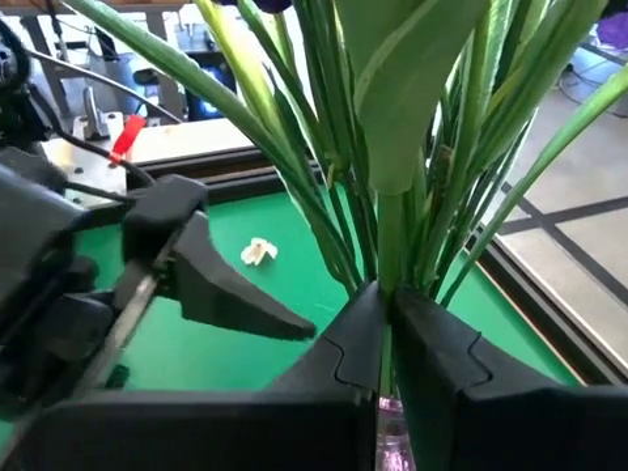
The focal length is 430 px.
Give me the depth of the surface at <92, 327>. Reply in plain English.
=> The camera is 177 millimeters from the surface at <92, 327>.
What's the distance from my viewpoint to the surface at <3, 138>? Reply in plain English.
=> Maybe 343 millimeters.
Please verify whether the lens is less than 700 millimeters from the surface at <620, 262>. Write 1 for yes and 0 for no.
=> 0
